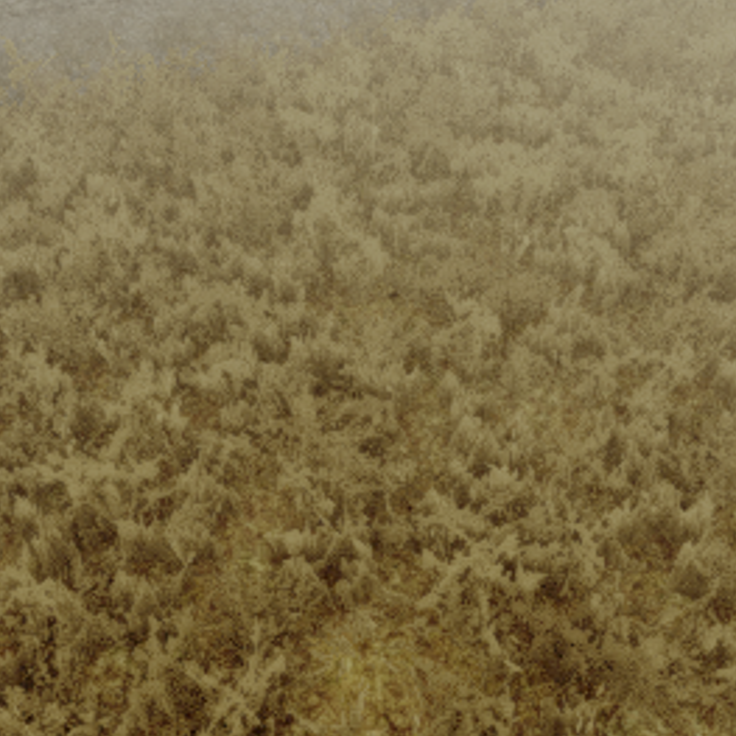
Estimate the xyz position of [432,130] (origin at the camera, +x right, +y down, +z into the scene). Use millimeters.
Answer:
(522, -1984, 7254)

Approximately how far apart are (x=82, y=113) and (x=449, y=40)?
12.0ft

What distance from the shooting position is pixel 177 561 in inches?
202

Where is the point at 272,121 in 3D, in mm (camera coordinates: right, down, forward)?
(-826, -2137, 7508)

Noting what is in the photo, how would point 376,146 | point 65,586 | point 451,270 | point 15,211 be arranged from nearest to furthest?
point 65,586 < point 451,270 < point 15,211 < point 376,146

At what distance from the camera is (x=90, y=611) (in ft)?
15.9

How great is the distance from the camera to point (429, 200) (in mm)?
7229

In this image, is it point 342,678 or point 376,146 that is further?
point 376,146

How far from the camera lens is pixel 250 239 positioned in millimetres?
7136

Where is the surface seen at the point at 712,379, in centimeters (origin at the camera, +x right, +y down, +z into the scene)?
(233, 5, 619)

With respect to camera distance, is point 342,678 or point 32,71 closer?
point 342,678

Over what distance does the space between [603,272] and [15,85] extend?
564cm

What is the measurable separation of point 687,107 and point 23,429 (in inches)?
249

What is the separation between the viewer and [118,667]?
15.8 ft

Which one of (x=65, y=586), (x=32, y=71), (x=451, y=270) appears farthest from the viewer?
(x=32, y=71)

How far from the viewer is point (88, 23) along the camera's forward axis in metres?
8.62

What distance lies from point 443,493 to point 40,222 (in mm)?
3658

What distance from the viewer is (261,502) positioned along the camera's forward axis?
551 cm

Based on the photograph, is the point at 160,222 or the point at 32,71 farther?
the point at 32,71

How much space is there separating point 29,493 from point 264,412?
4.80ft

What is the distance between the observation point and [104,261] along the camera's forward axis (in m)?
6.46

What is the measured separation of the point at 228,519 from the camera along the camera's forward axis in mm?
5433

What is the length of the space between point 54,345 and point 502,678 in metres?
3.49
